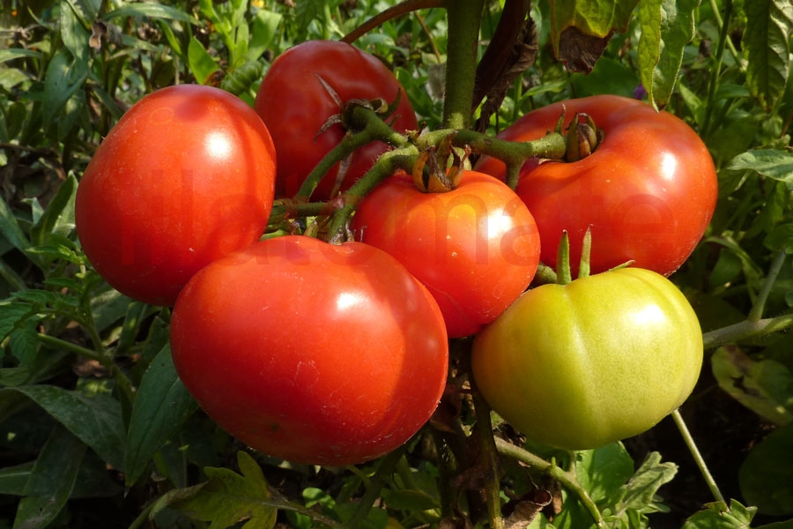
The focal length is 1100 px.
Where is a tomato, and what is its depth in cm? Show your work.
Position in the image: (313, 349)
Opposite edges: (173, 320), (445, 376)
Apparent span = sqrt((445 - 173)^2 + (376 - 320)^2) = 278 px
Actual span: about 8.0 cm
Depth = focal length * actual span / apparent span = 1100 * 8.0 / 278 = 31.7 cm
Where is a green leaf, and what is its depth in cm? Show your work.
Position in the image: (156, 414)
Opposite edges: (129, 485), (170, 349)
Apparent span = sqrt((170 - 129)^2 + (485 - 349)^2) = 142 px
Actual span: about 5.1 cm
Depth = focal length * actual span / apparent span = 1100 * 5.1 / 142 = 39.5 cm
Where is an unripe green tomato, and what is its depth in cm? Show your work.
Position in the image: (591, 358)
Opposite edges: (477, 384), (700, 331)
Apparent span = sqrt((700 - 477)^2 + (384 - 331)^2) = 229 px
Actual span: about 7.2 cm
Depth = focal length * actual span / apparent span = 1100 * 7.2 / 229 = 34.6 cm
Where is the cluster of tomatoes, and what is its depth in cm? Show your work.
Position in the image: (401, 266)
Opposite edges: (79, 227), (692, 310)
Apparent span = sqrt((692 - 79)^2 + (310 - 227)^2) = 619 px
Actual span: about 19.0 cm
Depth = focal length * actual span / apparent span = 1100 * 19.0 / 619 = 33.8 cm
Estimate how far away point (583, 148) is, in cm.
37.4
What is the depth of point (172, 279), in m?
0.338
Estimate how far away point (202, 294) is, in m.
0.318
